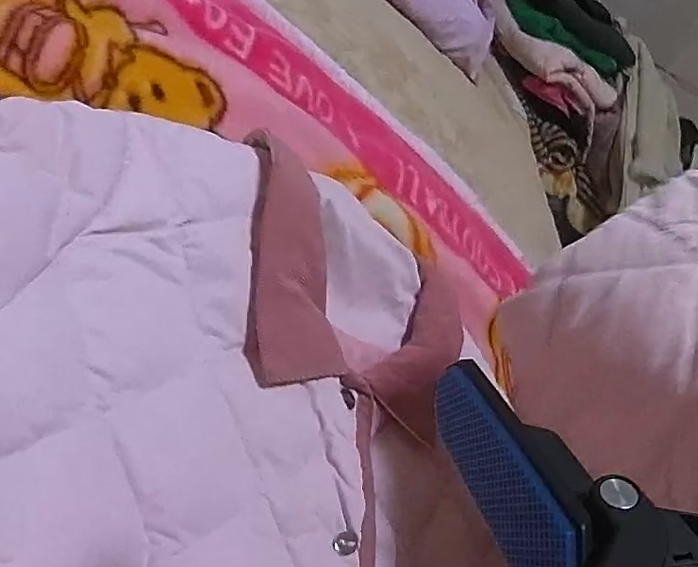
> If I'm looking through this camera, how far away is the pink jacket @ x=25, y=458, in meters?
About 0.184 m
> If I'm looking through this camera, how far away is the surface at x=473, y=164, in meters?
About 0.939 m
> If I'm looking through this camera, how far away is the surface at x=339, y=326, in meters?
About 0.397 m
